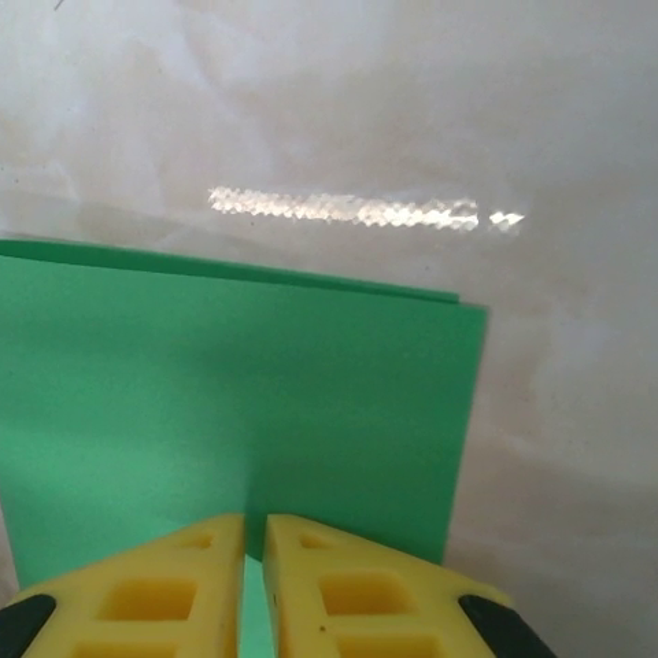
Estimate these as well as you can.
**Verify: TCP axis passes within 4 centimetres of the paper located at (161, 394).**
yes

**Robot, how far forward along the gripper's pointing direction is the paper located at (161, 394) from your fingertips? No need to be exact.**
~0.01 metres

